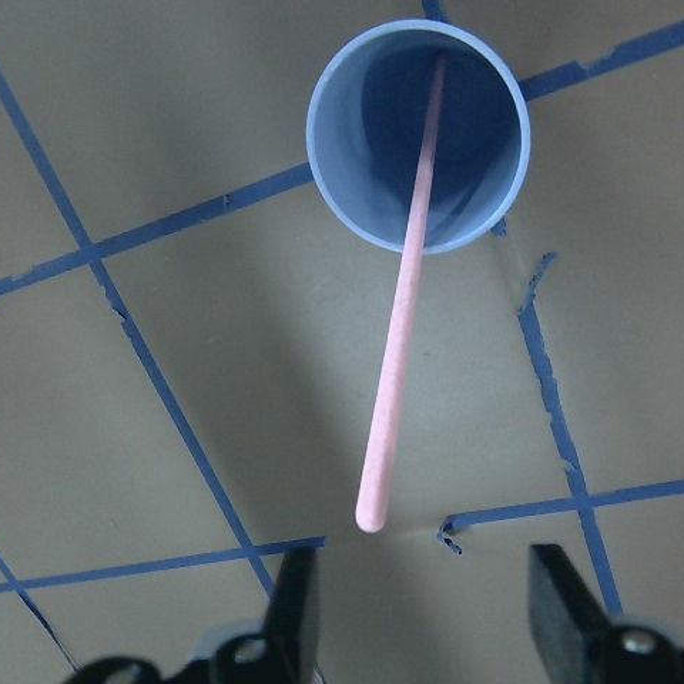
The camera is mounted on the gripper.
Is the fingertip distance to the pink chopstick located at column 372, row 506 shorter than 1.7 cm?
No

